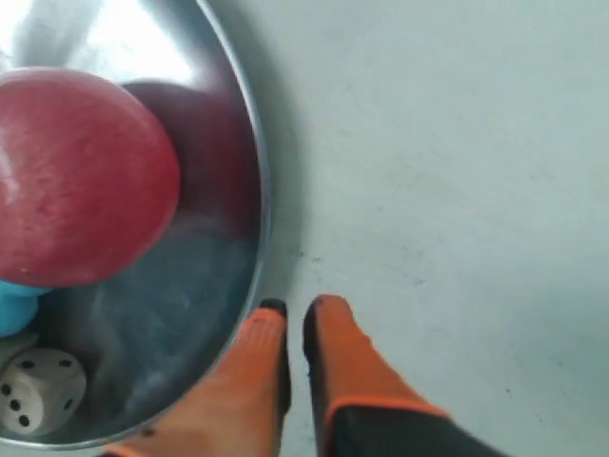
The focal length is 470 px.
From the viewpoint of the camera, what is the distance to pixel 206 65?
0.662 feet

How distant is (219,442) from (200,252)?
165 millimetres

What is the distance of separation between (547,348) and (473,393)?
3.7 centimetres

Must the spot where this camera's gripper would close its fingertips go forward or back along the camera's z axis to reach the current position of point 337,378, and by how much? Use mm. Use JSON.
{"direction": "back", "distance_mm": 37}

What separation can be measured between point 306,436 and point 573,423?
0.118 metres

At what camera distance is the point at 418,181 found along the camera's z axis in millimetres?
197

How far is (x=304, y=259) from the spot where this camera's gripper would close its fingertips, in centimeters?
9.4

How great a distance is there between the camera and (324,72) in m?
0.197

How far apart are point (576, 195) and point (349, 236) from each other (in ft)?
0.297

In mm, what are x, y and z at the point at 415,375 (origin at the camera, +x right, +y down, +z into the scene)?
(51, 75, 213)

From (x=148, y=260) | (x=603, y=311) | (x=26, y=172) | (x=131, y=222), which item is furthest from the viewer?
(x=148, y=260)

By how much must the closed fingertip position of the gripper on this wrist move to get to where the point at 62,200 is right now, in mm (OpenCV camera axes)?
(-76, -35, 31)

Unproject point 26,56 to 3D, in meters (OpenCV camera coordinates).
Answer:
(-0.131, -0.072, 0.223)

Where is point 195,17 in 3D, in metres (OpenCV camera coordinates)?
(-0.044, -0.080, 0.195)

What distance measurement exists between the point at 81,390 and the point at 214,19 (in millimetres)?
188

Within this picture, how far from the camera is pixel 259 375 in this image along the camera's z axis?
80mm

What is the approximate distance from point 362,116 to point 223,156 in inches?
2.49

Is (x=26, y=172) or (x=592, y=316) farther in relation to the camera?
(x=592, y=316)

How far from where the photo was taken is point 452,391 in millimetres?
210

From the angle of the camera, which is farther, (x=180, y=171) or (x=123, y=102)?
(x=180, y=171)

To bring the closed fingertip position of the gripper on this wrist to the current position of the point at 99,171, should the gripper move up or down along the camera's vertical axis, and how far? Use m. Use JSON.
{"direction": "up", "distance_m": 0.044}

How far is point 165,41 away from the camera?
20.5 centimetres

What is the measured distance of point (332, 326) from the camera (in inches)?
3.88

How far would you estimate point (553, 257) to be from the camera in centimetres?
19.0

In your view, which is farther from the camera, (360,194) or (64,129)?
(360,194)

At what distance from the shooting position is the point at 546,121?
7.15 inches

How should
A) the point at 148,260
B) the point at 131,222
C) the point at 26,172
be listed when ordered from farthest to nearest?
the point at 148,260, the point at 131,222, the point at 26,172
